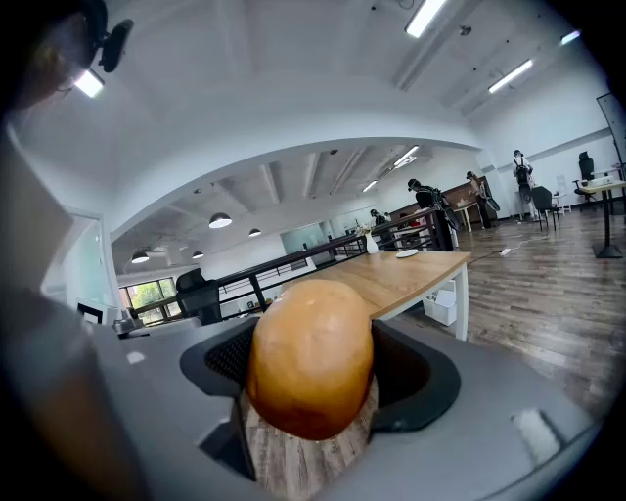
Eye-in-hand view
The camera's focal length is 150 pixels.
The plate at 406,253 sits 0.91m from the camera.
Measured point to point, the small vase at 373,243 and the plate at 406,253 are 0.45m apart.
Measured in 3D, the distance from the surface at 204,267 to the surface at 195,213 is 3.30m.
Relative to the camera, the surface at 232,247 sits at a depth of 6.64m.
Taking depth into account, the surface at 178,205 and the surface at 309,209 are 5.42m apart.
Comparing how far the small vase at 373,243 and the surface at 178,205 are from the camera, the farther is the surface at 178,205.
